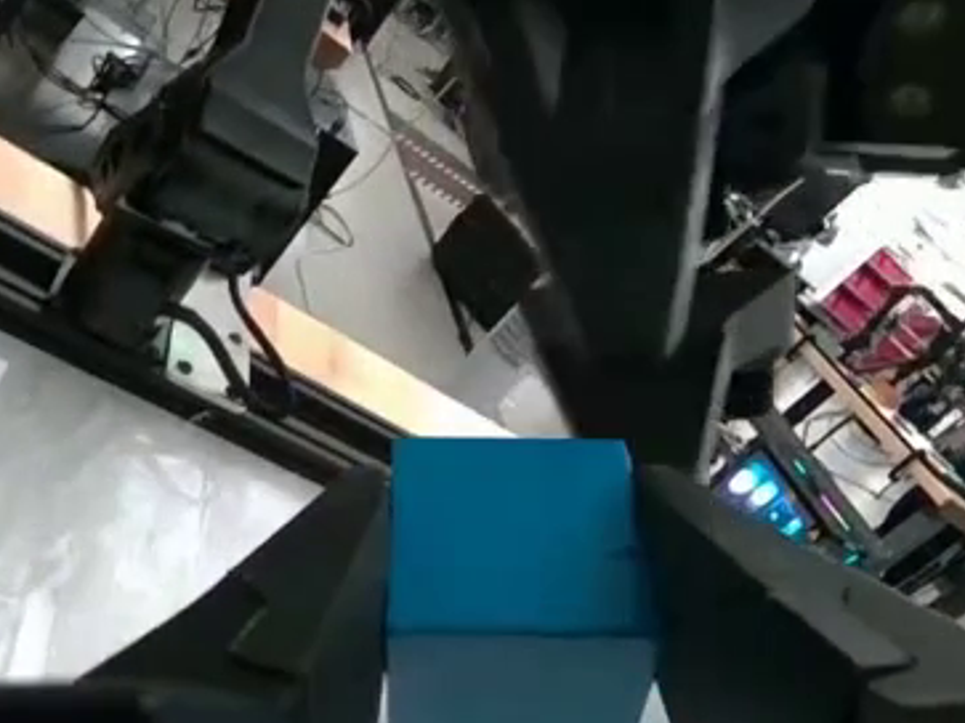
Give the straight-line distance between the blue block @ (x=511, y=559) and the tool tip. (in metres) 0.012 m away.
